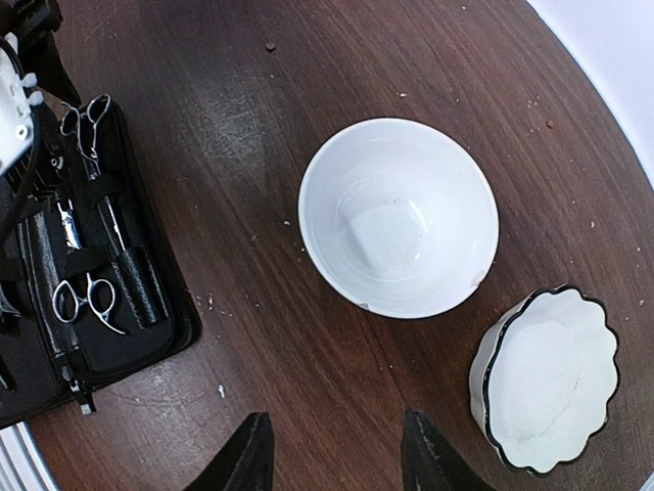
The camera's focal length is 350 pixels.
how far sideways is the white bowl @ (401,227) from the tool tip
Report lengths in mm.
Right: 46 millimetres.
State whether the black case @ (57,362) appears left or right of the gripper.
Left.
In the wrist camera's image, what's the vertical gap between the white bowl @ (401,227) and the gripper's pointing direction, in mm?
Up: 1 millimetre.
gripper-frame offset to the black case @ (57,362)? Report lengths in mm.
Move 204 millimetres to the left, 69 millimetres down and 75 millimetres forward.
